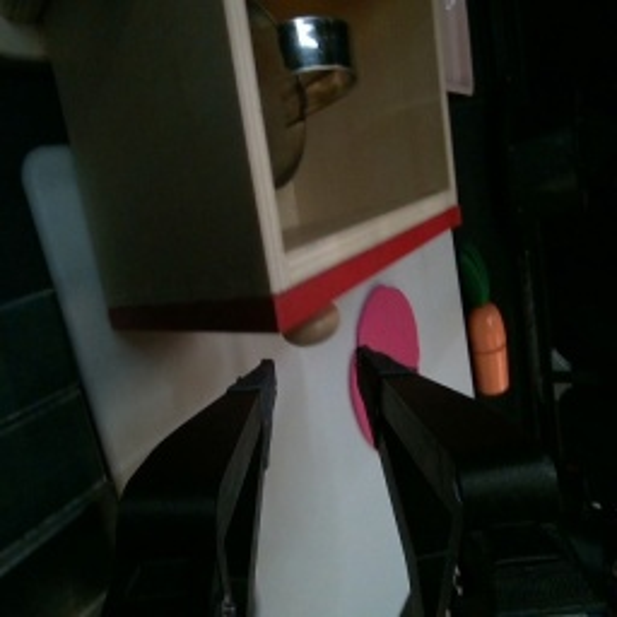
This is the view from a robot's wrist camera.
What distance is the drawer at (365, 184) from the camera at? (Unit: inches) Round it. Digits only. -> 7
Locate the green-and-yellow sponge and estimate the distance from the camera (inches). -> Can't see any green-and-yellow sponge
